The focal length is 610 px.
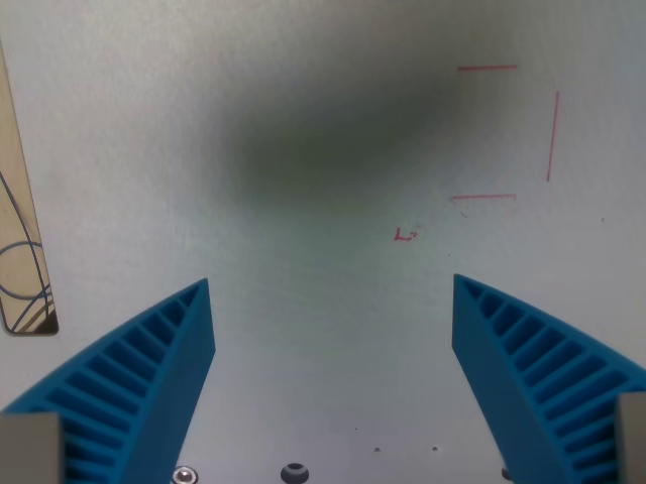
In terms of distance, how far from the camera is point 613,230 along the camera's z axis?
33.2 cm

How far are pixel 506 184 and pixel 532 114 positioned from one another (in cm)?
3.7

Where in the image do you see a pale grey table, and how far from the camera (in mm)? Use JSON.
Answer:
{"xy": [303, 121], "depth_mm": 305}

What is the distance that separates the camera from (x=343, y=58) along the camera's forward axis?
0.29 m

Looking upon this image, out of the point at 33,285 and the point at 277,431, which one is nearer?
the point at 33,285

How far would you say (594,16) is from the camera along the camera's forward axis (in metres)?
0.29

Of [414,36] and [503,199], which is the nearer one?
[414,36]

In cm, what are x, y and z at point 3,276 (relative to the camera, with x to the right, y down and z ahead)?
(-17.7, 1.6, 33.8)

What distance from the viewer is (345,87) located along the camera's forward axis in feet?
0.98

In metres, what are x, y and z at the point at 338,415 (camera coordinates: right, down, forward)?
(0.008, 0.103, 0.377)

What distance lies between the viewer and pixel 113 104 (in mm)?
301

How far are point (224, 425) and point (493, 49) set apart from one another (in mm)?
263

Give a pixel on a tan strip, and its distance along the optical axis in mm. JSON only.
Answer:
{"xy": [22, 263], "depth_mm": 335}

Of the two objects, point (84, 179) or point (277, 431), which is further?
point (277, 431)

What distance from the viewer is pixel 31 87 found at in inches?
11.71

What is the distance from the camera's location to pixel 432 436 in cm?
38.3

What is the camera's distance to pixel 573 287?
345 millimetres

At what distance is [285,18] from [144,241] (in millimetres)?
137

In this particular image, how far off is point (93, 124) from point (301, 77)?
0.11 meters
